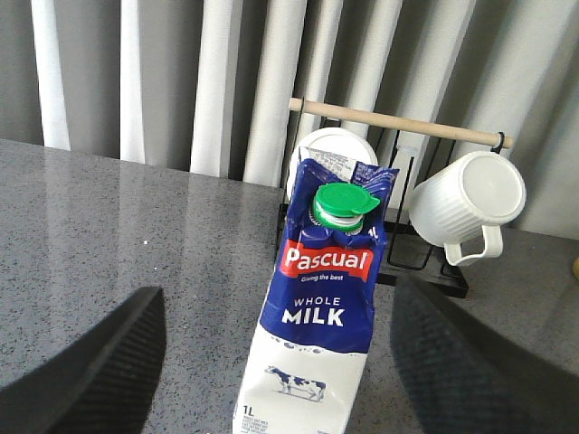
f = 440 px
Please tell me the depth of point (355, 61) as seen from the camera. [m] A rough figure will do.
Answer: 0.59m
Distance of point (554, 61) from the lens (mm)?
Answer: 586mm
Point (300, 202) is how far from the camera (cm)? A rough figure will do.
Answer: 24cm
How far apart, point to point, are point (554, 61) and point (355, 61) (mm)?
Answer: 260mm
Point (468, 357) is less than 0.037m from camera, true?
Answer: nope
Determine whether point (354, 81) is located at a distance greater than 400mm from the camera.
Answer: yep
